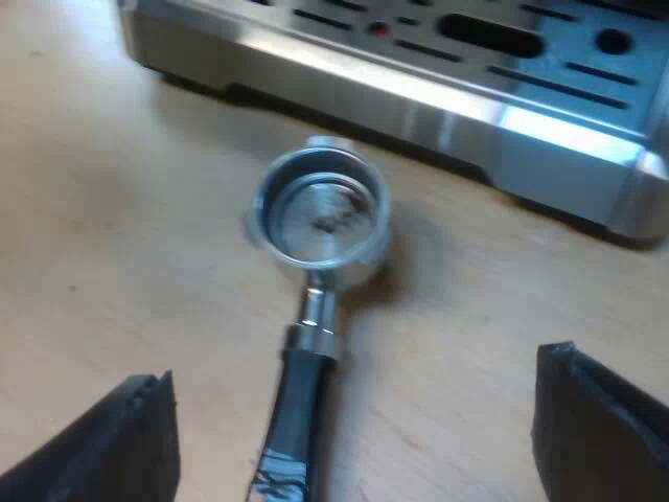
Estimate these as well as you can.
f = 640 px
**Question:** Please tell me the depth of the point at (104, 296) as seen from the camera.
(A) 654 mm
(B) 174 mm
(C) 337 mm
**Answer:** C

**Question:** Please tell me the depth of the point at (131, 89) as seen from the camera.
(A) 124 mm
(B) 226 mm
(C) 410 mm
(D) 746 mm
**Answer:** C

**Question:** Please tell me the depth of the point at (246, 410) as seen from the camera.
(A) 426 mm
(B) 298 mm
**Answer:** B

